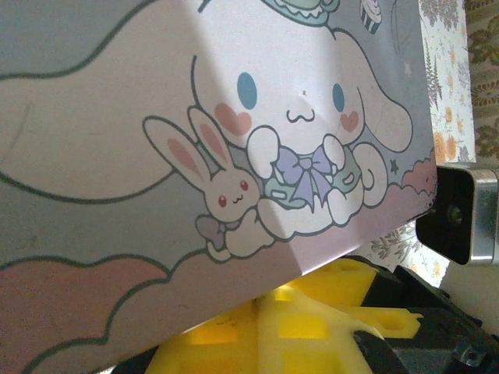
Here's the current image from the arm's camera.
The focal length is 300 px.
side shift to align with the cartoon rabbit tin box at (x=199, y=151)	0.013 m to the left
